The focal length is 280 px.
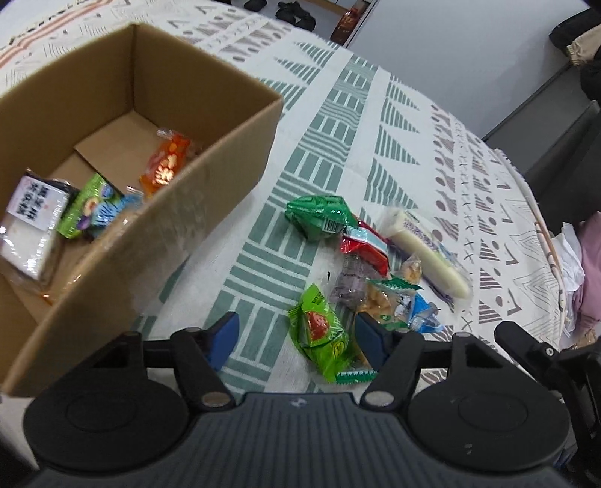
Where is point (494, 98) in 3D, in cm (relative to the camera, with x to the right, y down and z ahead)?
(102.0, -78.7, 102.2)

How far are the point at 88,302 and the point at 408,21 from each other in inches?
57.98

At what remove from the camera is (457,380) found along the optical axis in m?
0.060

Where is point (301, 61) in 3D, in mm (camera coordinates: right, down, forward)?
(4, -285, 353)

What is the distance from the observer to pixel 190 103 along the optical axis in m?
0.168

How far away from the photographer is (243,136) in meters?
0.122

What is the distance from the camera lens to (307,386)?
0.173 meters

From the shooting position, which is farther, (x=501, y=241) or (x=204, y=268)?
(x=501, y=241)

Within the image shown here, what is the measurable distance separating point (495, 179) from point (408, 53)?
1.061 meters

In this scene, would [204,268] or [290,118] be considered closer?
[204,268]

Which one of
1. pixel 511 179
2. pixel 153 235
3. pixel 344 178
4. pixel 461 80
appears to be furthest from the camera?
pixel 461 80

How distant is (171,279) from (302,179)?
14.3 cm

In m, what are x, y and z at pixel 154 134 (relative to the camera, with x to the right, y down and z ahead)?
(-0.120, -0.097, 0.198)

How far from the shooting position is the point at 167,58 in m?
0.146

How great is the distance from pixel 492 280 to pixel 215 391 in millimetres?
356

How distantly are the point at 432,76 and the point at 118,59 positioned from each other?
57.05 inches

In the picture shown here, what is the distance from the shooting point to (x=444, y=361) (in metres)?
0.083

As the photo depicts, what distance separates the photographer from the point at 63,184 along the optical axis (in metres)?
0.132

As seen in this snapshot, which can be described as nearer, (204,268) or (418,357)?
(418,357)

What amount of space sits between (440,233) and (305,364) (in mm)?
217

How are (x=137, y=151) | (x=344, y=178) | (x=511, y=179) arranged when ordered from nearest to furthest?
1. (x=137, y=151)
2. (x=344, y=178)
3. (x=511, y=179)

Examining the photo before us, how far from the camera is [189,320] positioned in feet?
0.540

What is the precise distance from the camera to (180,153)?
17.6cm
